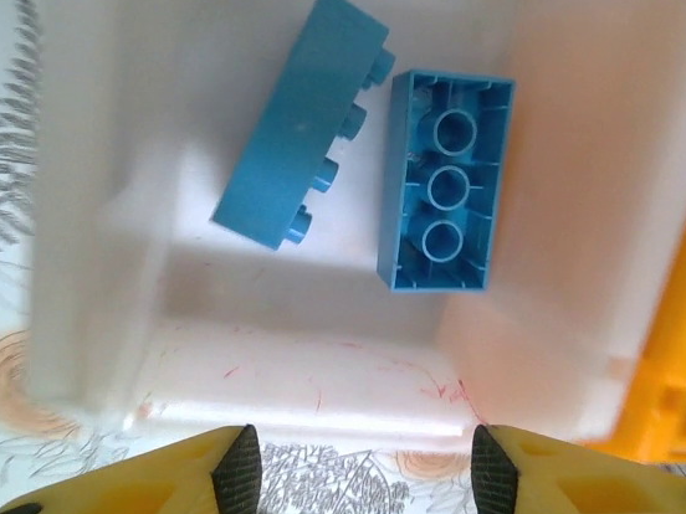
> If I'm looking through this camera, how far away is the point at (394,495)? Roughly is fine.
20 centimeters.
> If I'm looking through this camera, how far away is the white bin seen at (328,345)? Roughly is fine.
17 centimeters.
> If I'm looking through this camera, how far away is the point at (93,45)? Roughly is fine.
14 centimeters.
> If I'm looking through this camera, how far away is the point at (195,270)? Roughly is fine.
16 centimeters.
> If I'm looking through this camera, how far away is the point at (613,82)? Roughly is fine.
11 centimeters.
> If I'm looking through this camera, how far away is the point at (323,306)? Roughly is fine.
17 centimeters.
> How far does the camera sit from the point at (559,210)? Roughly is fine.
12 centimeters.
